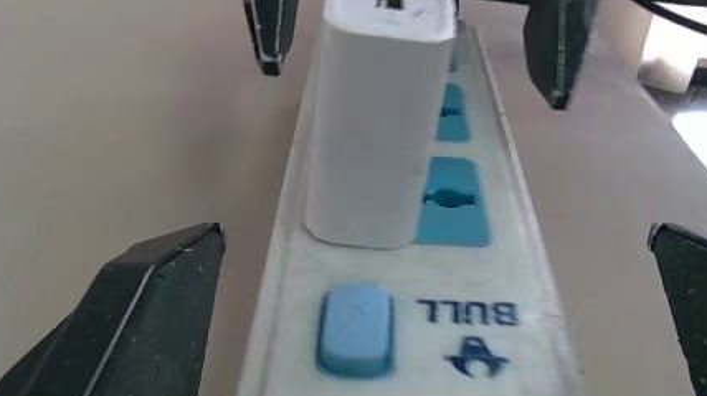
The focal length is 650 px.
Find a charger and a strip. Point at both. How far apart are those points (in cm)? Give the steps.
Charger: pixel (377, 104), depth: about 11.2 cm
Strip: pixel (425, 329), depth: about 11.5 cm
Gap in the image plane: about 4.0 cm
Depth gap = 11.5 - 11.2 = 0.3 cm
Straight-line distance = sqrt(gap in the image plane^2 + depth gap^2) = sqrt(4.0^2 + 0.3^2) = 4.0 cm
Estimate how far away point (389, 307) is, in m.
0.11
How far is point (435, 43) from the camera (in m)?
0.10
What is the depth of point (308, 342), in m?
0.11
